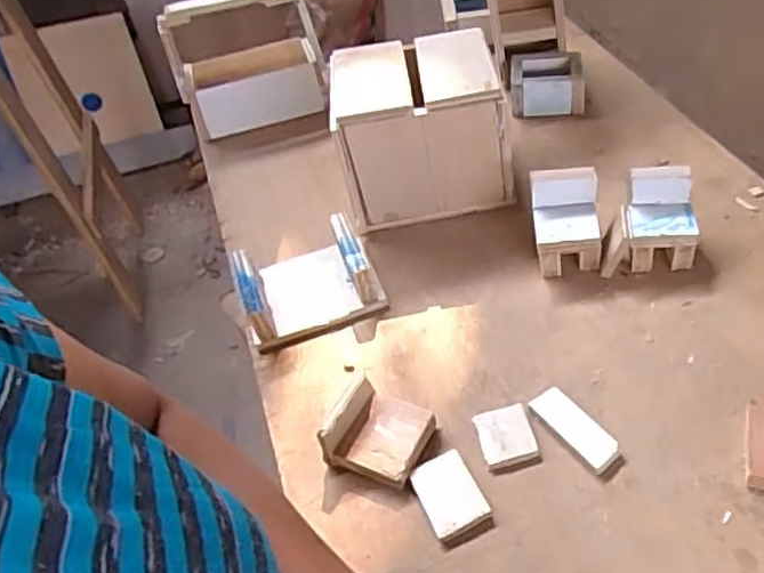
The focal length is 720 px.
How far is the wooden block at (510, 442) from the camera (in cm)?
54.3
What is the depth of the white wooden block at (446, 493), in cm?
51.1
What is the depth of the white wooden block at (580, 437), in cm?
54.5
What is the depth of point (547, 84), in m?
0.843
